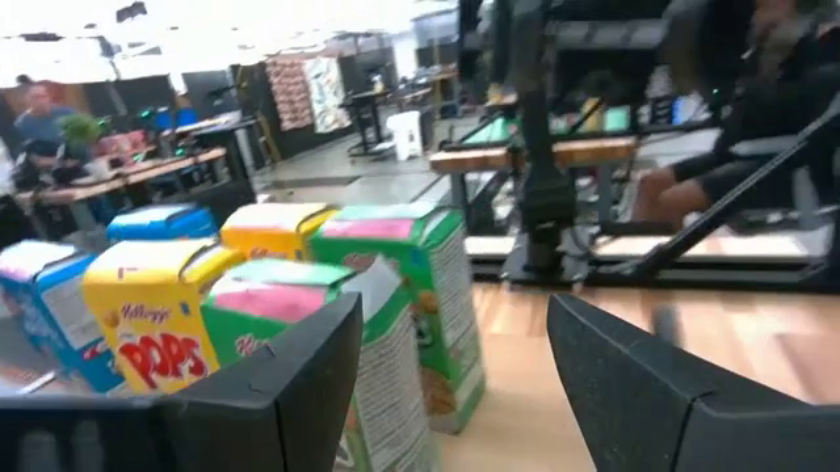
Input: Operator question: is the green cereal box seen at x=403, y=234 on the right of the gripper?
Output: no
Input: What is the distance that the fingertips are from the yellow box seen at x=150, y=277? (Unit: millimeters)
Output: 165
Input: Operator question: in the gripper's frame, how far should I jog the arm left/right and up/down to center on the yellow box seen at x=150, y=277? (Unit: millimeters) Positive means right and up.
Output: (-139, -29)
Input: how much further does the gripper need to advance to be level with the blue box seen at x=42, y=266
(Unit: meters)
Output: 0.121
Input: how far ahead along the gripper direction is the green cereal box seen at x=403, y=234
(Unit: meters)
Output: 0.088
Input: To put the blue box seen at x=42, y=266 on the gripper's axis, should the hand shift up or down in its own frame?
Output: down
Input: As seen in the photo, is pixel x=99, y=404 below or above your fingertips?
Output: below
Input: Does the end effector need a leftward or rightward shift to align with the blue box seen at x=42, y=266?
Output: left
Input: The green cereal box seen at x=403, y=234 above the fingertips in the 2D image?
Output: yes
